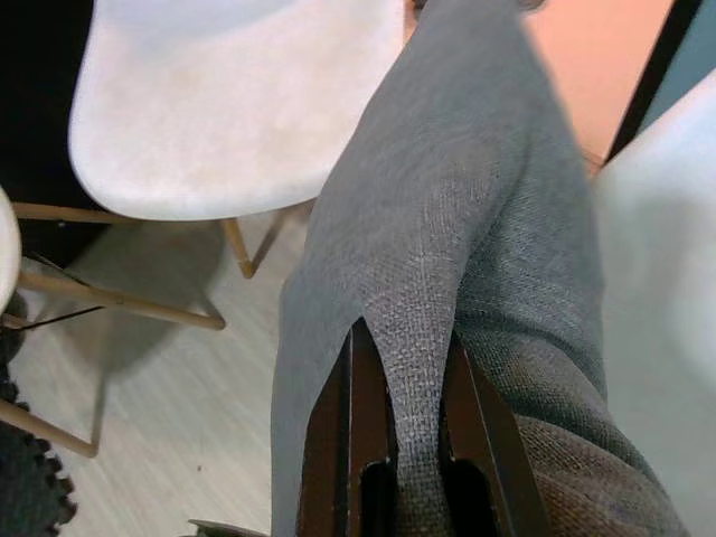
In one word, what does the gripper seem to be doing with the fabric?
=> Holding
Does point (411, 361) or point (270, 194) sit farther from the camera?
=> Point (270, 194).
Tell me if point (397, 28) is farther away than the spot located at (448, 214).
=> Yep.
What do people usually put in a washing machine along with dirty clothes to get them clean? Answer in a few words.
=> Laundry detergent
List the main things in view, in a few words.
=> Grey fabric, gripper jaws, white chair, pale floor
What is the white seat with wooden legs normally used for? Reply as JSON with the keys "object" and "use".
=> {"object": "chair", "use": "sitting on"}
